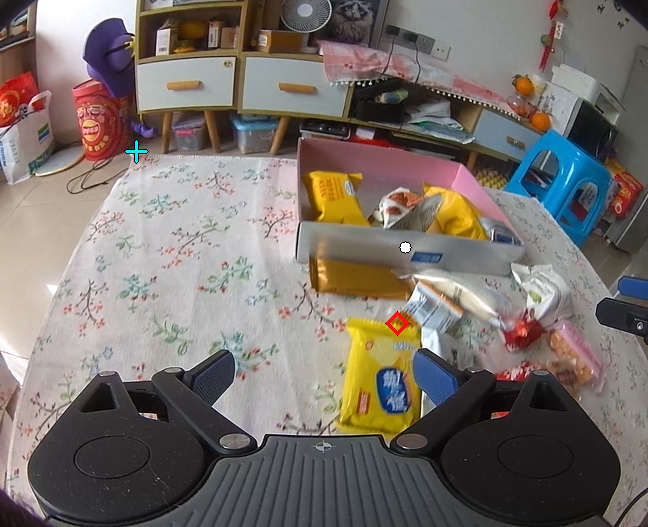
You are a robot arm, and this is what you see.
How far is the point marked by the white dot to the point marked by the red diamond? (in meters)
0.077 m
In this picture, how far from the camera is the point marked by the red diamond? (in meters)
0.230 m
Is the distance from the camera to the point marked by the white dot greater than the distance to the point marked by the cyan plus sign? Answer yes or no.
No
